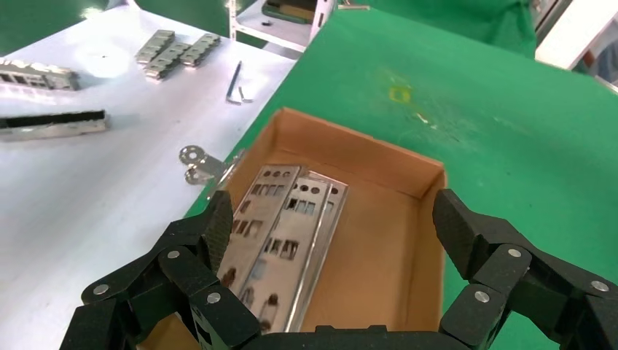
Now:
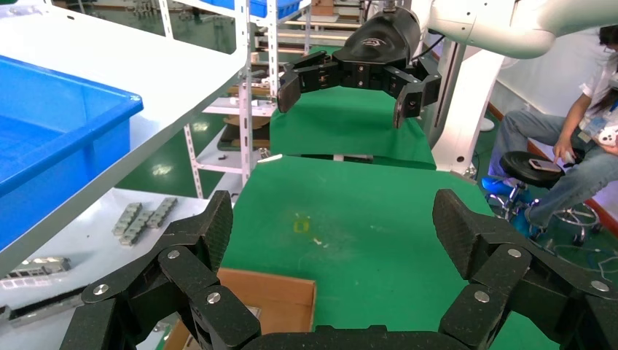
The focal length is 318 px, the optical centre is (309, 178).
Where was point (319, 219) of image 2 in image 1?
[424, 92]
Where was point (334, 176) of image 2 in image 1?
[441, 45]
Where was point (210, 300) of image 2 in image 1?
on the gripper
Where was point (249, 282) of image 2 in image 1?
[337, 144]
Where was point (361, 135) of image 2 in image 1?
[455, 21]
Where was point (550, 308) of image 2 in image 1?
on the gripper
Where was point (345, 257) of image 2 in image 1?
[462, 147]
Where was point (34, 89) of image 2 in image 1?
out of view
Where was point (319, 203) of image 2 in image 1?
[424, 73]
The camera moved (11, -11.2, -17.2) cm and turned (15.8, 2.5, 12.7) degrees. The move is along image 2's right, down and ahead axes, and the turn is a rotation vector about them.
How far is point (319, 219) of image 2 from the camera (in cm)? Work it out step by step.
Same point in image 1: (424, 92)
Lens distortion: small
With the camera's turn undone = (424, 92) rotated by (-15.8, -2.5, -12.7) degrees = (393, 161)
Shift in x = 393 - 319 = 74 px
Pixels from centre = 393 - 309 = 84 px
Depth = (focal length × move right - pixels from centre × move ahead) / shift = (318 × 11 - 84 × (-17.2)) / 74 = (3498 - (-1444.8)) / 74 = 4942.8 / 74 = 66.8 cm
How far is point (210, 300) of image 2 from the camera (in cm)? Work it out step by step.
Same point in image 1: it moves with the camera, so can't triangulate
Depth ≈ 8.5 cm
